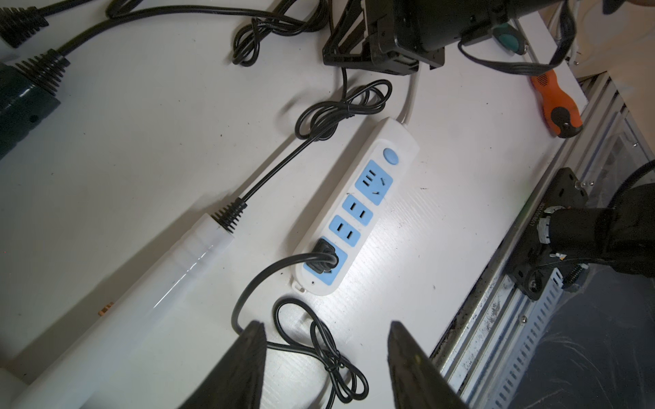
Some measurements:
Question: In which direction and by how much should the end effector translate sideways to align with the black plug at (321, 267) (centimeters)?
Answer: Left by 0.4 centimetres.

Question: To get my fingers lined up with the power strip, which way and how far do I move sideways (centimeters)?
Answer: Right by 2.5 centimetres.

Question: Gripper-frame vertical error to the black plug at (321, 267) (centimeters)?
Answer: Down by 5.4 centimetres.

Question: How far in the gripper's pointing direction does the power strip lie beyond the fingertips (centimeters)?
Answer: 13.7 centimetres.

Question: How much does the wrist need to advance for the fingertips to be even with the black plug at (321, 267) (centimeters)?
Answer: 9.8 centimetres.

